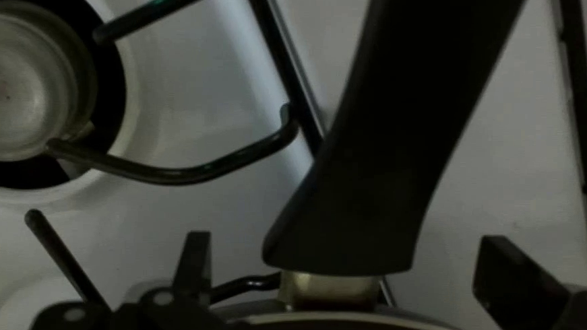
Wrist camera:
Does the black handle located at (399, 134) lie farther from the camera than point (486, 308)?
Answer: No.
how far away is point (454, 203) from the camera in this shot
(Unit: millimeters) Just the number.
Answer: 243
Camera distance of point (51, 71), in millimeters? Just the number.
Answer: 200
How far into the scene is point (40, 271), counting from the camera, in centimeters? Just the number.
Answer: 24
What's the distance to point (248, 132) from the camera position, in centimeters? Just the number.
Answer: 24
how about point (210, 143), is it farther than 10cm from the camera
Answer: Yes.
